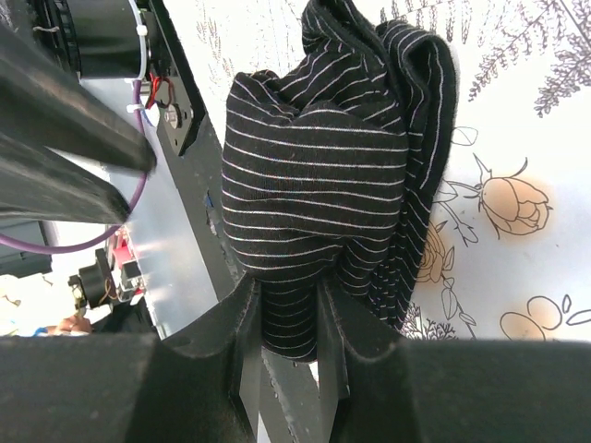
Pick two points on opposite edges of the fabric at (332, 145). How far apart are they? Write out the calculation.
Actual size ≈ 11.6 cm
Opposite edges: (279, 353), (365, 20)
Size in the image = √((365 − 279)² + (353 − 20)²) = 344 px
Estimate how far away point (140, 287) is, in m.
0.721
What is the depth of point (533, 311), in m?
0.105
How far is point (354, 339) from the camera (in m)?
0.074
